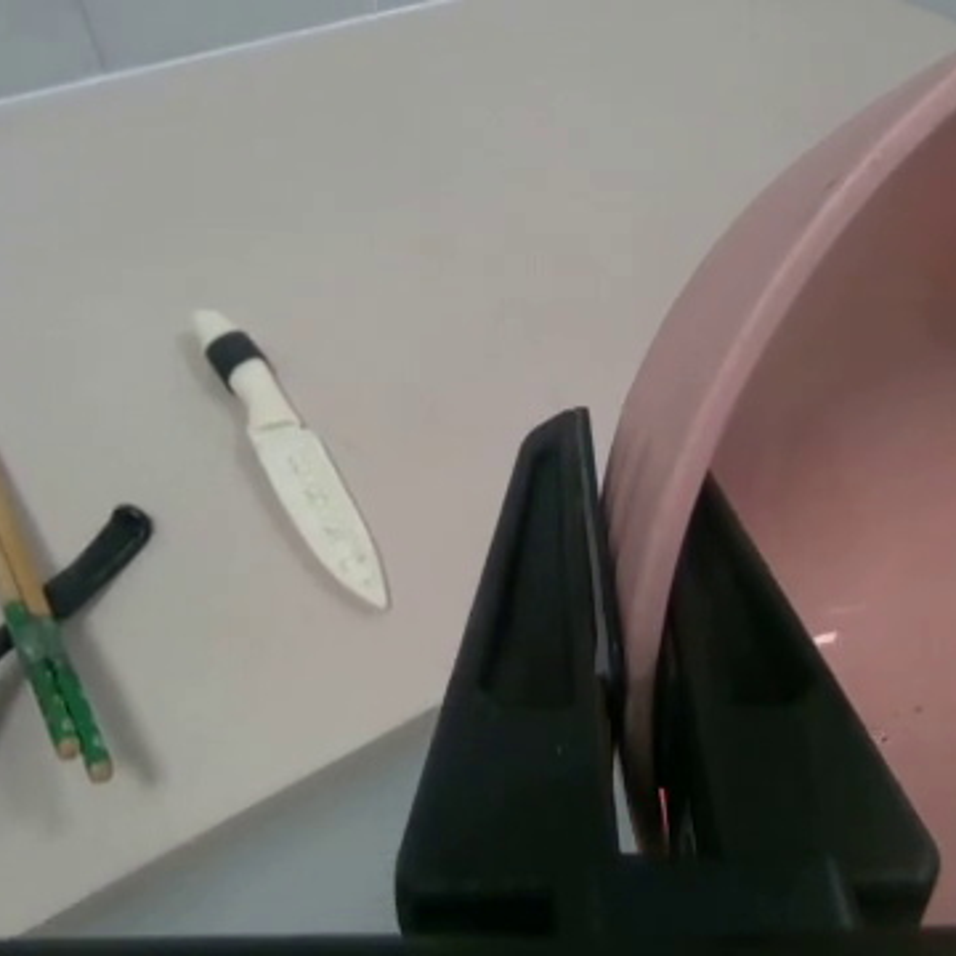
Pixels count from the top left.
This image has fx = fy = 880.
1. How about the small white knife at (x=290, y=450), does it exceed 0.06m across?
No
